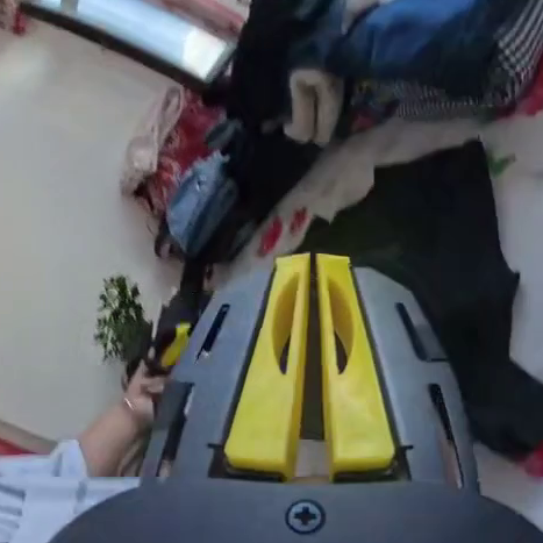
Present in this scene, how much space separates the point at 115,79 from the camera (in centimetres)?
208.2

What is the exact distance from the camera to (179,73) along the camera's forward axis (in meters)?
1.827

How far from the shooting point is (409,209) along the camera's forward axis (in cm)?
45.1

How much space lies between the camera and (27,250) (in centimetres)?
175.9

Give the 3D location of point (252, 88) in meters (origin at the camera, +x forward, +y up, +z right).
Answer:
(0.641, 0.393, -0.045)

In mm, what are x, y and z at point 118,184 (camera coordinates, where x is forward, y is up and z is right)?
(2060, 587, -1056)

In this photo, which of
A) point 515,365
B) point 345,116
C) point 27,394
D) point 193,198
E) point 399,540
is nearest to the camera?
point 399,540

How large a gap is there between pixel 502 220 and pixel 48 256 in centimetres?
226.3

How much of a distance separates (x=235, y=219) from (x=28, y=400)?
1.774 metres

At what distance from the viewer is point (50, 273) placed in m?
1.812

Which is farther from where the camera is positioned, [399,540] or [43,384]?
[43,384]

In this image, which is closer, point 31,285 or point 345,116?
point 345,116

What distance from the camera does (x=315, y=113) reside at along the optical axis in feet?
2.311

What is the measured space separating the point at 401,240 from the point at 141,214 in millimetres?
1999

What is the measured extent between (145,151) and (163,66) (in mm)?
609

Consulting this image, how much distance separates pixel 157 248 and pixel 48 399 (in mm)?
1201

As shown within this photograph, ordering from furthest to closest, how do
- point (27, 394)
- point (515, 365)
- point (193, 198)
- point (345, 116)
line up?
point (27, 394)
point (193, 198)
point (345, 116)
point (515, 365)

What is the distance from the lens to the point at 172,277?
2.125 meters

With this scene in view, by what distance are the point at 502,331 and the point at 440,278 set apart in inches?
3.89

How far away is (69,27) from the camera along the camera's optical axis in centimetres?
152.7

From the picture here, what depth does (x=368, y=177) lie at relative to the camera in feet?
2.033

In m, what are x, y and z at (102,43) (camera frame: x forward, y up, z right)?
(1.635, 1.438, -1.105)

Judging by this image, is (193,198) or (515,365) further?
(193,198)
